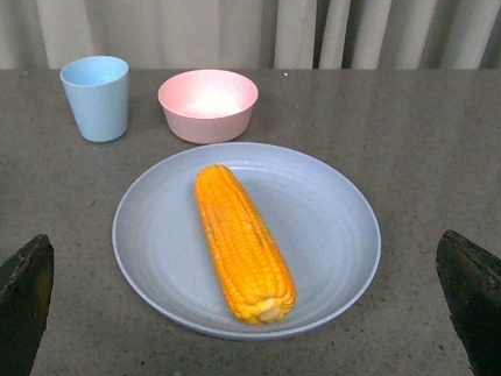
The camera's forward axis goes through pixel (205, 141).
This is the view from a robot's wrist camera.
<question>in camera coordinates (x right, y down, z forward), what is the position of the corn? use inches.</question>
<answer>[1.1, 3.0, 14.2]</answer>
